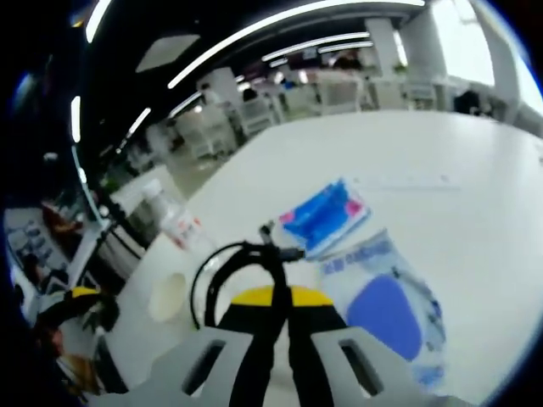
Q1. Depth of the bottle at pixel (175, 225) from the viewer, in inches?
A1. 9.1

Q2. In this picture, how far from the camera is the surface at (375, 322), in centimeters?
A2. 13.8

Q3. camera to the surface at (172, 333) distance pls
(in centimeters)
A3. 20.1

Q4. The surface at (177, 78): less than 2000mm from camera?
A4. no

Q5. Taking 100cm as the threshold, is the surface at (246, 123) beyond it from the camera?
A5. yes

